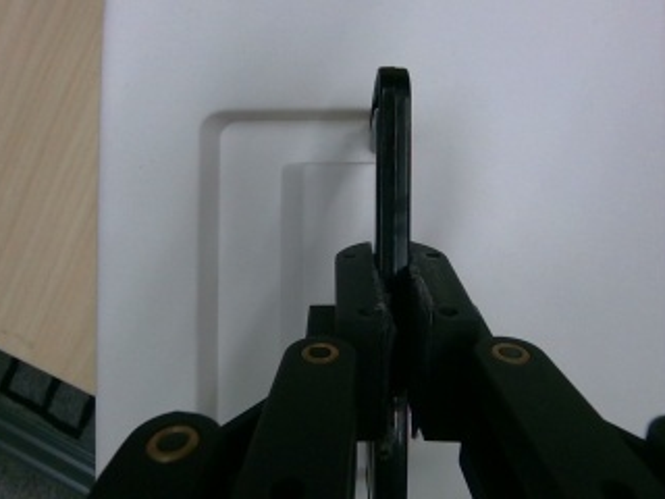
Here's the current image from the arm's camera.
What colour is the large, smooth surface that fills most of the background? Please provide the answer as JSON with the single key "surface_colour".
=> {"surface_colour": "white"}
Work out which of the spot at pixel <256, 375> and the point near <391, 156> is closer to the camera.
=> The point near <391, 156>.
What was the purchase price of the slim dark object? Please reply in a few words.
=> The photo cannot show its price.
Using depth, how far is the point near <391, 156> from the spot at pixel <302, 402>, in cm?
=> 5.1 cm.
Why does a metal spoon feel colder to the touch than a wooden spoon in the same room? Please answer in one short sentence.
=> Metal conducts heat away from the hand faster than wood does.
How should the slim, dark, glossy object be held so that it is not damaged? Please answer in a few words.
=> Firmly but gently, without bending it.
